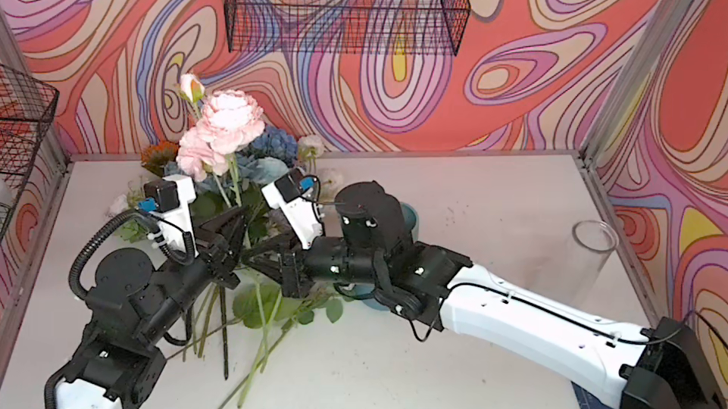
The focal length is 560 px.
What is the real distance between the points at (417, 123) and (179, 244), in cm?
74.0
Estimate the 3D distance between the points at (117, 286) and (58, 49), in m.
0.711
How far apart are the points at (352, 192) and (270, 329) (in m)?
0.389
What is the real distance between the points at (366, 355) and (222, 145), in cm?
49.0
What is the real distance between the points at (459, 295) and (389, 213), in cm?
10.9
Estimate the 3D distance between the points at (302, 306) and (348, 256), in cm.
31.3
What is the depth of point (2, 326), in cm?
102.2
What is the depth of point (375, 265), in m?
0.615
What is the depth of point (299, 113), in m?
1.209
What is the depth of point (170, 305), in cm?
61.7
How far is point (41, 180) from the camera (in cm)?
121.2
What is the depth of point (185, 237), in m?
0.577
